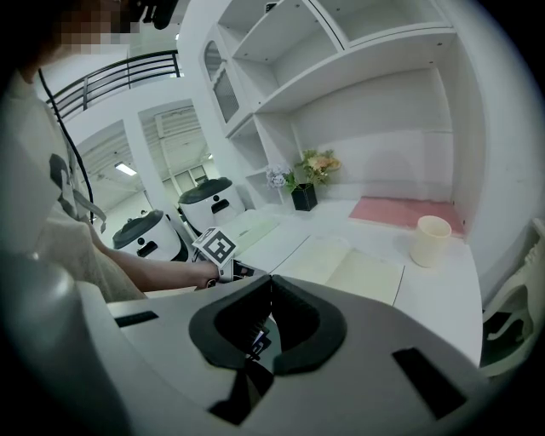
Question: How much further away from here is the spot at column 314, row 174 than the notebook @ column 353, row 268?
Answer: 29.6 cm

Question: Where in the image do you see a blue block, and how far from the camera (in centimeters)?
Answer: I can't tell, because I don't see any blue block.

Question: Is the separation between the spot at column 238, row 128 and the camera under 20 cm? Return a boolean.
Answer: False

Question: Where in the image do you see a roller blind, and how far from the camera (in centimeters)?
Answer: There isn't a roller blind in this view.

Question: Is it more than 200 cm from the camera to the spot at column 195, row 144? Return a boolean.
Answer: True

